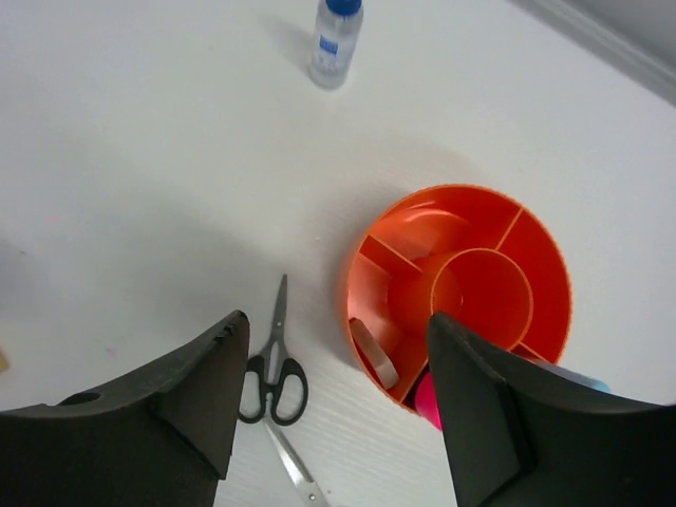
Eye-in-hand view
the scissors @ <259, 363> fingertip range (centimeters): 19.5
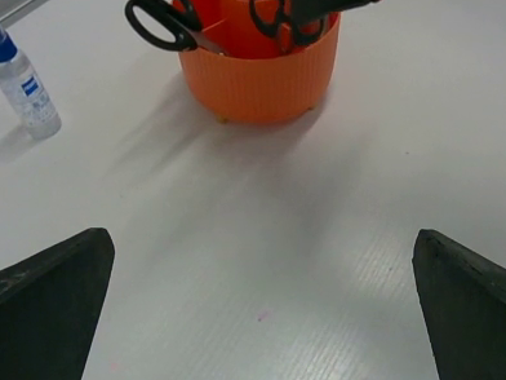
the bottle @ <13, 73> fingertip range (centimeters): 35.4
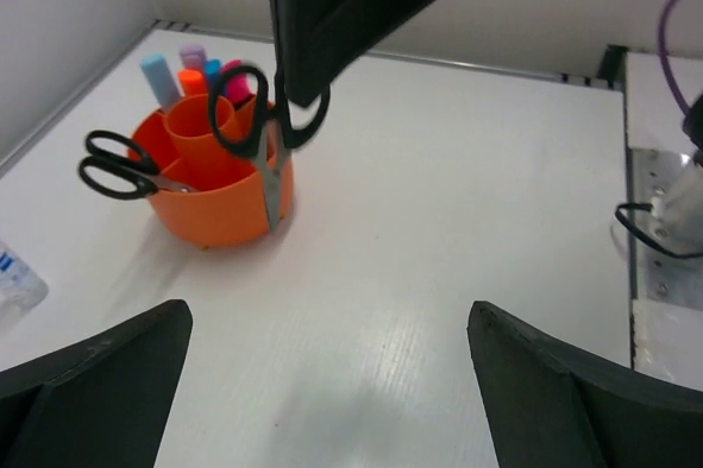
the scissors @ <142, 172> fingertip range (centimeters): 30.6
